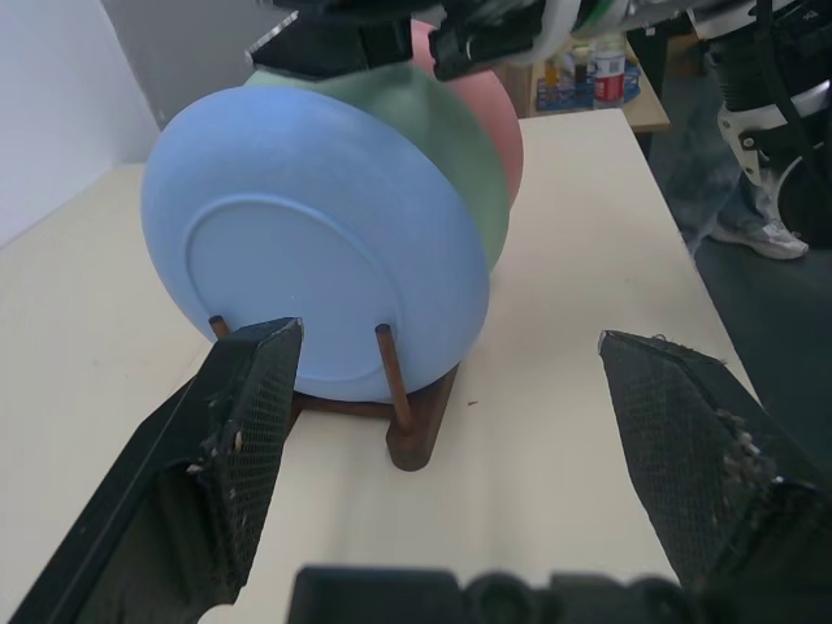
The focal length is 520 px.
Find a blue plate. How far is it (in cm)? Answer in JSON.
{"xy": [290, 204], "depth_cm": 19.3}
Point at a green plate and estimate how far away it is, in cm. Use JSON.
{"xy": [397, 94], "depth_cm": 21.0}
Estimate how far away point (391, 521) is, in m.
0.27
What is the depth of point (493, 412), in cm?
31.1
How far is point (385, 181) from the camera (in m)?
0.19
